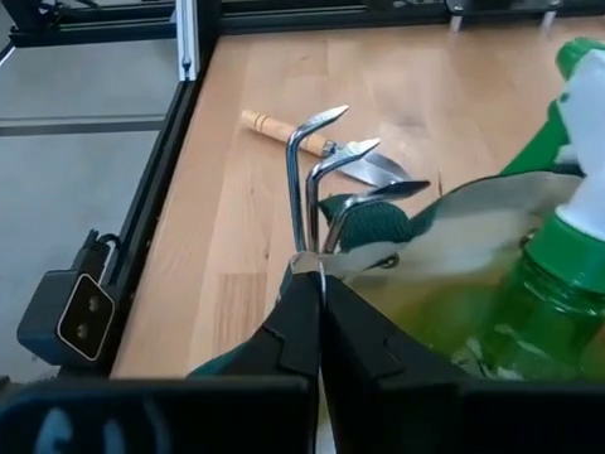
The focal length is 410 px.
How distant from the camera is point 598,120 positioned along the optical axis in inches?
6.78

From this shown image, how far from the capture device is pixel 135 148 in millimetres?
1716

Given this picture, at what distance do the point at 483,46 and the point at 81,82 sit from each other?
219.0 cm

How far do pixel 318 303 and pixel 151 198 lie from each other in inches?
11.82

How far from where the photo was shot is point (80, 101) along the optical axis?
6.481 feet

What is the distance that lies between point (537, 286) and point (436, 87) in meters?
0.319

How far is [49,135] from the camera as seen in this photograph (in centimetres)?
181.0

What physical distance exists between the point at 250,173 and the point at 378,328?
1.009 ft

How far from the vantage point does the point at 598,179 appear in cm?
16.3

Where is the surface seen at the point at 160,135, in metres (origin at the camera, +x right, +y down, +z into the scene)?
(-0.145, -0.093, 0.408)

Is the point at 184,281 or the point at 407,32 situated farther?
the point at 407,32

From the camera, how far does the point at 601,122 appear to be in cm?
17.1

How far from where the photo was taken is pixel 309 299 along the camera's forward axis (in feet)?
0.289

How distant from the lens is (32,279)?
131.0cm

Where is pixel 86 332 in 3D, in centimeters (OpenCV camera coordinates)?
(-13.1, 6.4, 24.1)

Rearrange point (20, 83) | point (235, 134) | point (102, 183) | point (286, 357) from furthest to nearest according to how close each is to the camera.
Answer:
point (20, 83), point (102, 183), point (235, 134), point (286, 357)

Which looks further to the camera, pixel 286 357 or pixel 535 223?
pixel 535 223
